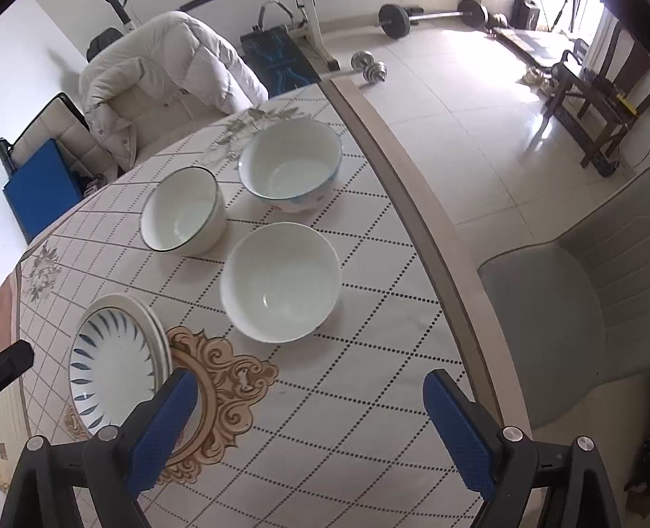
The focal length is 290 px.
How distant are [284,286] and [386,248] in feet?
0.38

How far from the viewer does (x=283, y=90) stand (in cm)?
122.4

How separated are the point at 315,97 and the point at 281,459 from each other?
1.565 ft

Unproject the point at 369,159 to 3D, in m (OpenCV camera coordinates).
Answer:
(0.055, -0.130, 0.349)

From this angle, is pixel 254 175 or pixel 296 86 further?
pixel 296 86

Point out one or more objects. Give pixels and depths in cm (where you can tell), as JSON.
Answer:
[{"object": "grey chair", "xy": [599, 275]}, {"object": "white padded jacket", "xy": [168, 60], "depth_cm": 62.5}, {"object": "plain white bowl", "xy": [281, 283], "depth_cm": 30.9}]

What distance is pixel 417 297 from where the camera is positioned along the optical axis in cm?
28.5

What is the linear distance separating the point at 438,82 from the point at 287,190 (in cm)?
151.6

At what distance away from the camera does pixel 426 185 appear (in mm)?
326

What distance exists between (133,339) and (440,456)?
1.180ft

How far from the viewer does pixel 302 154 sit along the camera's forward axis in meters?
0.35

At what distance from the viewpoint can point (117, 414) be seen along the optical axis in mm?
259

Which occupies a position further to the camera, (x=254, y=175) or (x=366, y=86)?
(x=366, y=86)

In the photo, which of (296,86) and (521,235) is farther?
(296,86)

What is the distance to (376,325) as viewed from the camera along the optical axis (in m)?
0.28

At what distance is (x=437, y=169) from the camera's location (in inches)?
44.61

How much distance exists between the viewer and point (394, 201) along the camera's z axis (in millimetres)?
324

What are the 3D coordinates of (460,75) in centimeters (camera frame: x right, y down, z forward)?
(80.2, -112.6, 134.4)
